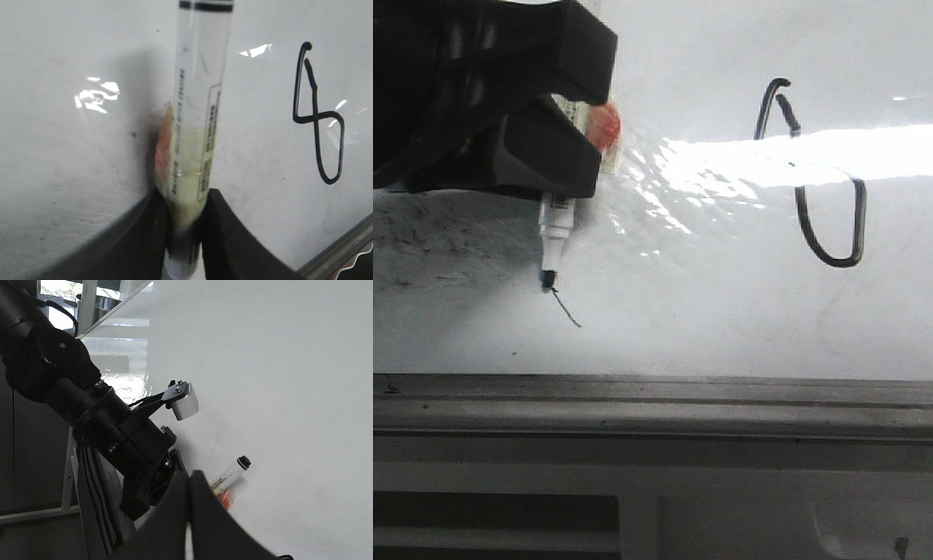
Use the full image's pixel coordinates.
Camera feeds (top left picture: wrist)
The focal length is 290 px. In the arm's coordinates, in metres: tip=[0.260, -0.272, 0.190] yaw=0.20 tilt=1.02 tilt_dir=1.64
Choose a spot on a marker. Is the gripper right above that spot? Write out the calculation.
Marker: at (194, 117)
Going straight down, the gripper lands at: (186, 209)
Gap right in the image: about -0.009 m (measured parallel to the ground, though from here the point appears right of the landing spot)
Gap up in the image: about 0.012 m
Image right, in the arm's axes = (cos(yaw), sin(yaw)) = (cos(0.20), sin(0.20)) = (0.980, 0.199)
Image up, in the arm's axes = (-sin(yaw), cos(yaw)) = (-0.199, 0.980)
Move = gap right * image right + gap up * image up = -0.009 * (0.980, 0.199) + 0.012 * (-0.199, 0.980) = (-0.011, 0.010) m
New position = tip + move = (0.260, -0.272) + (-0.011, 0.010) = (0.249, -0.262) m
Distance to move = sqrt((-0.011)^2 + 0.010^2) = 0.015 m
Lined up (within 0.02 m)? 0.015 < 0.02, so yes
